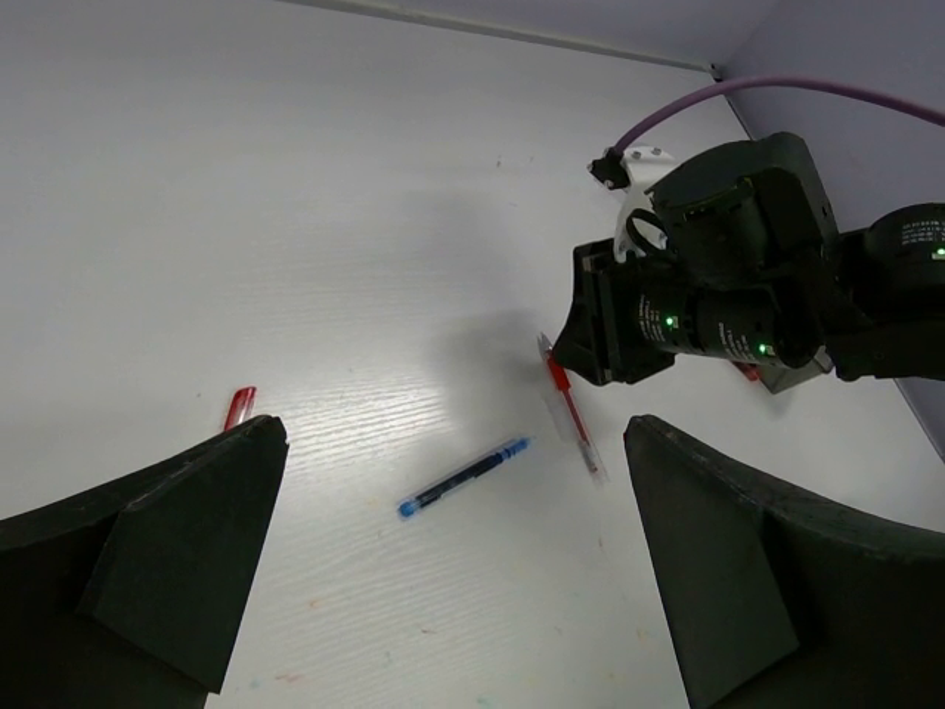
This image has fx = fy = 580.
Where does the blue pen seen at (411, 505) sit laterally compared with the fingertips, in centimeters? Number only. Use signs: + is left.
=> 3.7
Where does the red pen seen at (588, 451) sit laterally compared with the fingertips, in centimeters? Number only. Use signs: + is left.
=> -9.7
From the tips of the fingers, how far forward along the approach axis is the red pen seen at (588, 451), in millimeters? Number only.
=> 158
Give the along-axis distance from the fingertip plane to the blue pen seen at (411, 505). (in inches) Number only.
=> 3.4
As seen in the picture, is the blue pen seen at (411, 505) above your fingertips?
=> no
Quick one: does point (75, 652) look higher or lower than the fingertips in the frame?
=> lower
